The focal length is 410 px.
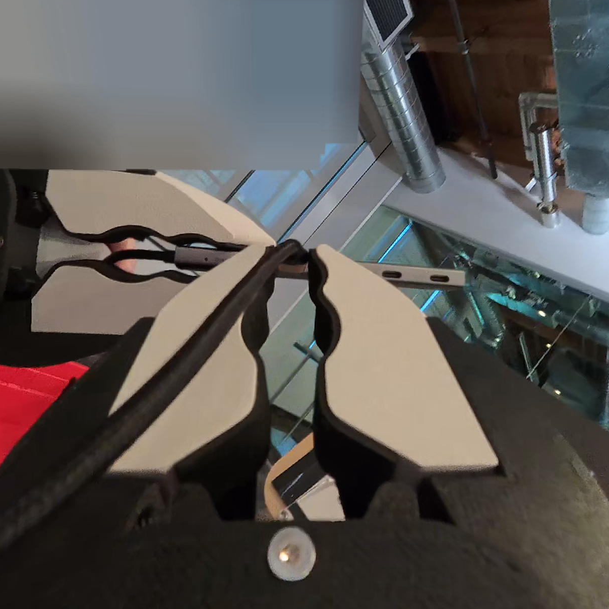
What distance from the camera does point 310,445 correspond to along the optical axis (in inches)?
24.33

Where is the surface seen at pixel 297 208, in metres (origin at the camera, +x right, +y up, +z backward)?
(-0.073, 0.951, -3.839)

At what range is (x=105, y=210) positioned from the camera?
0.502ft

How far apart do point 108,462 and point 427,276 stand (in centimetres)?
12.6

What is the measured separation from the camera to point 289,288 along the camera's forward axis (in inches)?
149.74

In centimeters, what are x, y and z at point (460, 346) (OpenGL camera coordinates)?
(3.3, -0.8, -8.9)

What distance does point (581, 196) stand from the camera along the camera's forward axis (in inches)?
116.67

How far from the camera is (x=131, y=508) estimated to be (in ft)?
0.200

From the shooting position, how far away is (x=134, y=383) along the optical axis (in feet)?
0.262

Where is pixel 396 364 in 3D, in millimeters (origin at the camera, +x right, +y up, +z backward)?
(19, -12, -84)

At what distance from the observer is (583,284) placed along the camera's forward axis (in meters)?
2.689

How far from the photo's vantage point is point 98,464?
66 mm

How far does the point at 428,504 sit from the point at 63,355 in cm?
14.3

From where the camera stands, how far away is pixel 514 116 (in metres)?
3.271
